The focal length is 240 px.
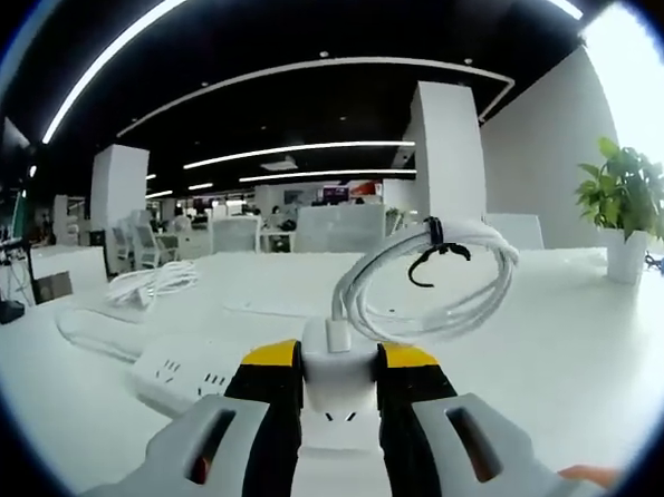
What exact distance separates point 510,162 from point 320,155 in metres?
3.44

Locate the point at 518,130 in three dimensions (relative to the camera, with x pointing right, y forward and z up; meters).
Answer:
(2.359, 2.009, 1.481)

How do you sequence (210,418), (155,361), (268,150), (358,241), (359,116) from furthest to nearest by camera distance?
(268,150) → (359,116) → (358,241) → (155,361) → (210,418)

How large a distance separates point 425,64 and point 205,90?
2.68 metres

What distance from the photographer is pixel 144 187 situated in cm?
358.4

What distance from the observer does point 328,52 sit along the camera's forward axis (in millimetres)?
1774

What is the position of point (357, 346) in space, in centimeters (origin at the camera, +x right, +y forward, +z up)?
(1.1, 9.5, -4.2)

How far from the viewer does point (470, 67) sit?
1.68 meters

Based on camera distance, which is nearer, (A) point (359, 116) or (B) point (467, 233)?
(B) point (467, 233)

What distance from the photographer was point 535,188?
189.4cm

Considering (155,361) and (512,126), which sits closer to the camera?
(155,361)

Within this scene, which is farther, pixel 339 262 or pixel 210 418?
pixel 339 262

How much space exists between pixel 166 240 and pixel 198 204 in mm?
2140

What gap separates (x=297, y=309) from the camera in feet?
1.17

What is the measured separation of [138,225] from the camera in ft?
7.75

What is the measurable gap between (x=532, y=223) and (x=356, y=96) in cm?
275.3

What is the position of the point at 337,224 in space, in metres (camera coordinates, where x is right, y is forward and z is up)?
(0.028, 1.175, 0.120)

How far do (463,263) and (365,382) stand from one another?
0.65m

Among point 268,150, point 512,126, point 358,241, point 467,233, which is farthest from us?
point 268,150

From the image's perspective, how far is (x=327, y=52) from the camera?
5.797 feet

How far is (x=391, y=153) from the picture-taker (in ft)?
13.97

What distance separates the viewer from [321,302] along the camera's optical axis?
0.39 metres

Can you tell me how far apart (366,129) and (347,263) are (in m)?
3.83
